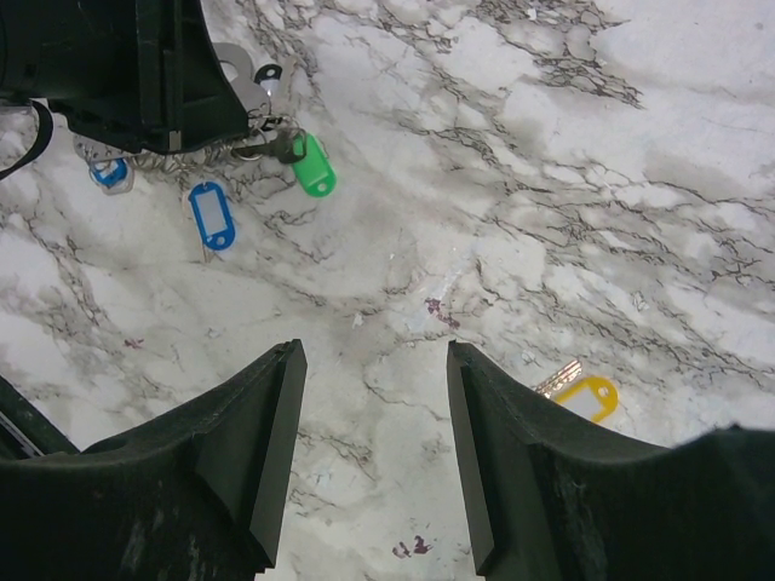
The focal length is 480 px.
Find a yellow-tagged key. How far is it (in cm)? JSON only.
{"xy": [590, 398], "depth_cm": 25.9}
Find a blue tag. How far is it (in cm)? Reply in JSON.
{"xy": [208, 199], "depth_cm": 31.5}
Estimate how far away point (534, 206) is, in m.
0.28
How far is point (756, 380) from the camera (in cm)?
24.8
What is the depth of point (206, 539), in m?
0.07
